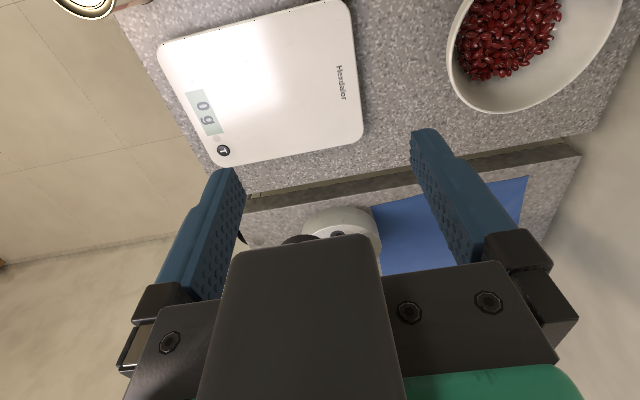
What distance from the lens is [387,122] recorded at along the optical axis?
1.297 feet

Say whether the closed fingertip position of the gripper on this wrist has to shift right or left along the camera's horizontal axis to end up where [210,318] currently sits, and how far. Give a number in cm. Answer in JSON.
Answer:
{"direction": "left", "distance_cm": 2.5}

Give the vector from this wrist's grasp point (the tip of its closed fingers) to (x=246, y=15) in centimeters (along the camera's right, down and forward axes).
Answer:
(-8.1, -18.5, 18.1)

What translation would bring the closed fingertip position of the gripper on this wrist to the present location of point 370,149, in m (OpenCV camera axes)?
(0.074, -0.060, 0.296)

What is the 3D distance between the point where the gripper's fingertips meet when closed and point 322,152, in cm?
30.3

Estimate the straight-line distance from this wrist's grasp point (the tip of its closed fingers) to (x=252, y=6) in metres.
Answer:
0.270

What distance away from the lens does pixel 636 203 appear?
0.373 m

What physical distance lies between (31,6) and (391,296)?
5.164 feet

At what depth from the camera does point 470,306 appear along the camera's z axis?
0.053m

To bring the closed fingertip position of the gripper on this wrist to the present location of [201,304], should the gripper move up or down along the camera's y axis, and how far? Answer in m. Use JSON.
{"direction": "down", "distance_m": 0.039}

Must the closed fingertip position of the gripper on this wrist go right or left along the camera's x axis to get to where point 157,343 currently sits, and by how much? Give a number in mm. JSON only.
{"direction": "left", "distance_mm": 35}

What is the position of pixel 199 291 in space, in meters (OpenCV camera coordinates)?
(-0.036, 0.027, 0.085)

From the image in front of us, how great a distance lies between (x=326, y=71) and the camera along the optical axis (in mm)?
332

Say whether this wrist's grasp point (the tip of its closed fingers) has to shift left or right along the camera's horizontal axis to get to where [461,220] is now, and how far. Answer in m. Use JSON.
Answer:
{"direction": "right", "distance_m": 0.038}

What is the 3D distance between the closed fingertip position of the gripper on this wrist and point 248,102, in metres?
0.266

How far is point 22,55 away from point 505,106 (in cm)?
164.7

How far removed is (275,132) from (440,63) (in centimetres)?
22.3

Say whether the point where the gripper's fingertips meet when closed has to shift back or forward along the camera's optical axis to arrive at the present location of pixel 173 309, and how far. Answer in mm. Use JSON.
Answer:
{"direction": "back", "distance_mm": 61}

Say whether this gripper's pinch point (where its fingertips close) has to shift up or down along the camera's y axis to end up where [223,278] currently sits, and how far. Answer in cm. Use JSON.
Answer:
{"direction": "down", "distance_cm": 4.3}

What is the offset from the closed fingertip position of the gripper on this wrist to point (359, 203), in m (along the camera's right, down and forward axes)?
(0.068, 0.021, 0.367)
